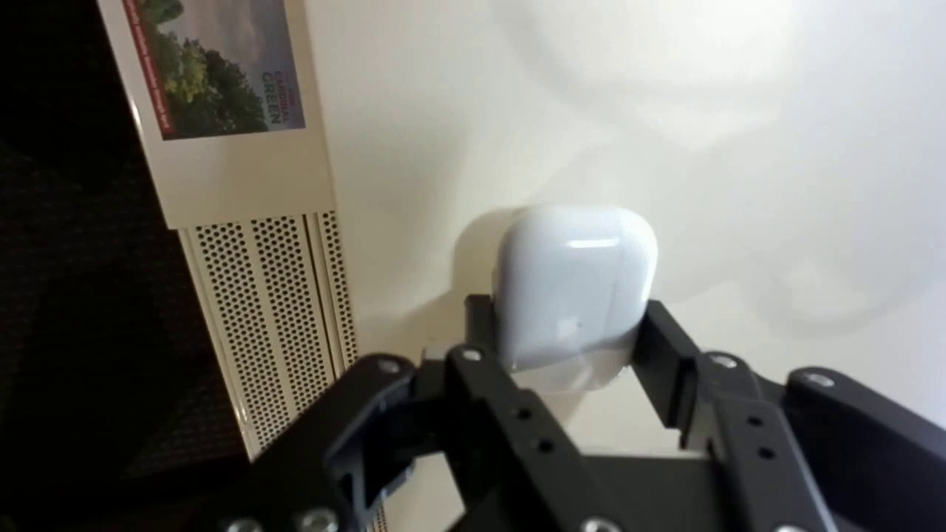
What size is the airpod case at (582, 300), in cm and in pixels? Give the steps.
True span ≈ 4.4 cm
Edges: (491, 300), (647, 300)
Span in pixels = 647 − 491 = 156 px
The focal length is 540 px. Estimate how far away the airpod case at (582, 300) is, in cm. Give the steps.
Depth = focal length × true span ÷ span in pixels = 540 × 4.4 ÷ 156 = 15.2 cm
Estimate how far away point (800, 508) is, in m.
0.075
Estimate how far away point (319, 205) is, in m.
0.330
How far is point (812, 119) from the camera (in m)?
0.164
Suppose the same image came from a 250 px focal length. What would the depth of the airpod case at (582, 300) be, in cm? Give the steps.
Depth = focal length × true span ÷ span in pixels = 250 × 4.4 ÷ 156 = 7.1 cm
